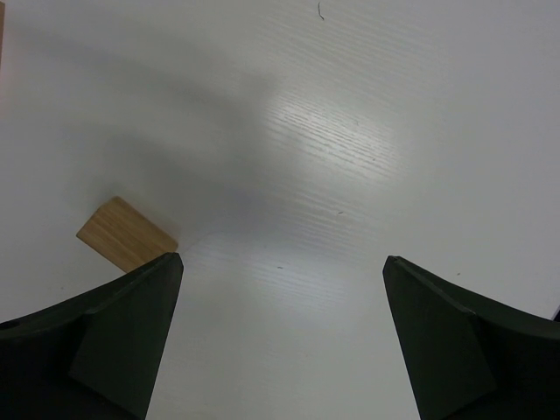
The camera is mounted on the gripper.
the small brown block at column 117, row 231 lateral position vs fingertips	left: 11.2 cm
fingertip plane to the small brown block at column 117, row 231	6.4 cm
